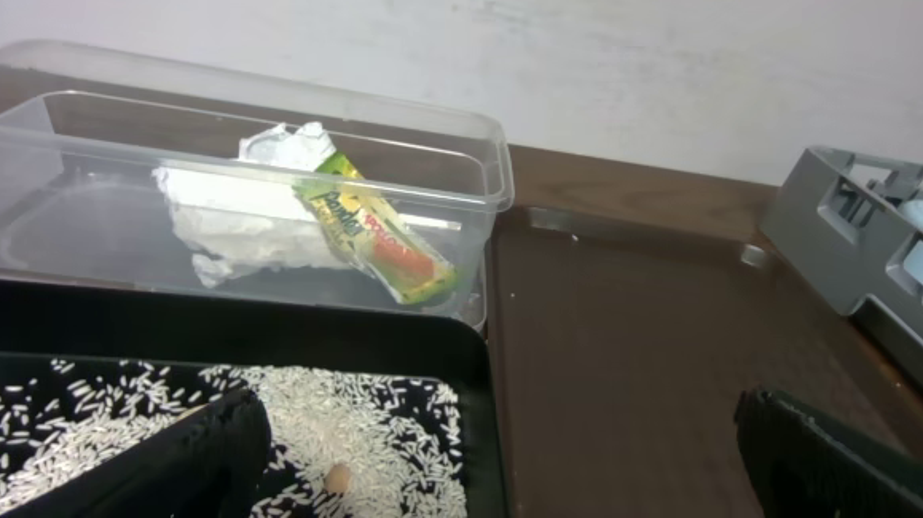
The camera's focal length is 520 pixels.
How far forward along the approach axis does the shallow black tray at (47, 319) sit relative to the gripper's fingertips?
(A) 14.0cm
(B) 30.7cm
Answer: (A) 14.0cm
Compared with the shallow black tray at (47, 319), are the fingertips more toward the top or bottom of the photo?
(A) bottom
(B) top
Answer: (A) bottom
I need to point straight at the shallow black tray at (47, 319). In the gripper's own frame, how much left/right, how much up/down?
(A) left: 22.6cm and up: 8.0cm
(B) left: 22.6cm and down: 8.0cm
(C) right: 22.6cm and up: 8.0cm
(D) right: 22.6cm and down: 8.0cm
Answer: (B) left: 22.6cm and down: 8.0cm
